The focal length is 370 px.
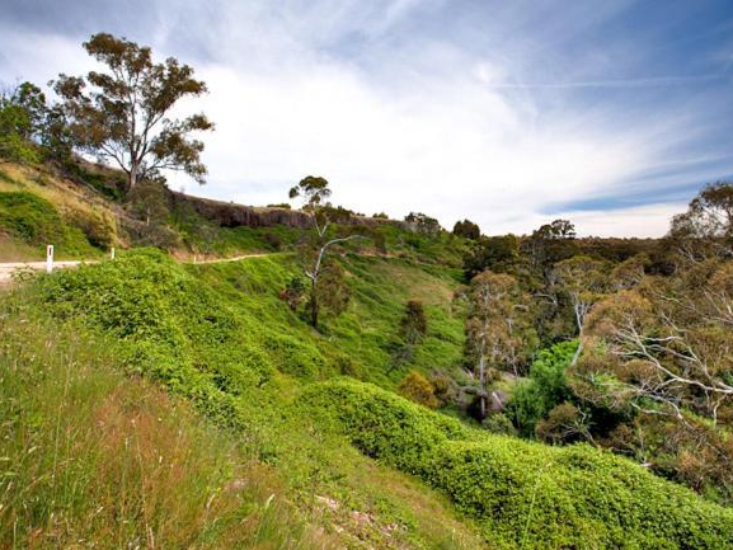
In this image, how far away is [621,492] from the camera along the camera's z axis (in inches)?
336

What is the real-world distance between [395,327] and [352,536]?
28706mm

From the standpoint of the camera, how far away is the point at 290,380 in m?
12.3

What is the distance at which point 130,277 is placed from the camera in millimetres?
9371

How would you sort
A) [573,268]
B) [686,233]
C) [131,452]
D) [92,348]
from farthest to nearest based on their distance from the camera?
1. [573,268]
2. [686,233]
3. [92,348]
4. [131,452]

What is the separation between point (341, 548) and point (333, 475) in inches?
133

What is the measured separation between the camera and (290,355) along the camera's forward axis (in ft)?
45.3

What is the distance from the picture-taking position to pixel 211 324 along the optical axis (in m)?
11.0

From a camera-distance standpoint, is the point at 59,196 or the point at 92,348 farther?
the point at 59,196

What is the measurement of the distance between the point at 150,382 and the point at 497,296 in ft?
80.3

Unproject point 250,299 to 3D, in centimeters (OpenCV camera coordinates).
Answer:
(-698, 147, 2240)

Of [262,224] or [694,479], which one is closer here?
[694,479]

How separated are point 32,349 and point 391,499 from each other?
20.3 feet

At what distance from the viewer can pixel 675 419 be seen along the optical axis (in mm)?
13217

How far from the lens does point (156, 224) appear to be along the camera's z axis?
932 inches

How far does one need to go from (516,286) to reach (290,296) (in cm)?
1782

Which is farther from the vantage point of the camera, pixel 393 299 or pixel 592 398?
pixel 393 299

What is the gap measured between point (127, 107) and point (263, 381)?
96.6ft

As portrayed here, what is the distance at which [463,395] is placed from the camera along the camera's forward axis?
25576 millimetres

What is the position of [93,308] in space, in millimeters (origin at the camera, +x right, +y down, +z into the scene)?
(-5510, 671, 7483)

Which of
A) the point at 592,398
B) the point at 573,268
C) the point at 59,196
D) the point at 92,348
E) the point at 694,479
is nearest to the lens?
the point at 92,348

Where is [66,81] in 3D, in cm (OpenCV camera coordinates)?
(-2294, -1477, 2840)

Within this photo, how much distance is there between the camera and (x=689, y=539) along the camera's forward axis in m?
8.01
